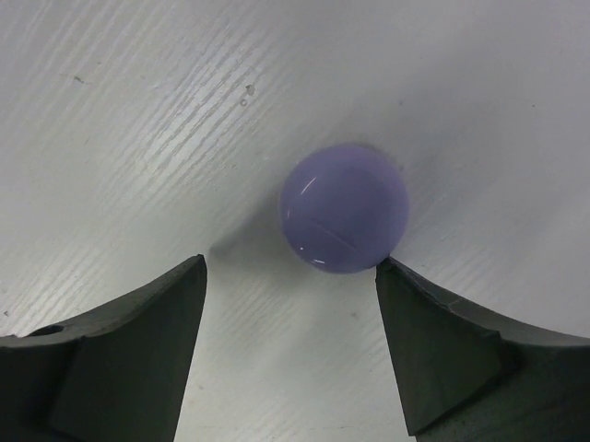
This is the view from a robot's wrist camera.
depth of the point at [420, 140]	13.8 centimeters.
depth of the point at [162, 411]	9.9 centimeters.
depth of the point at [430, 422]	9.1 centimeters.
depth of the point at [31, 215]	15.5 centimeters.
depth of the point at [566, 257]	14.7 centimeters.
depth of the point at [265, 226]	15.1 centimeters.
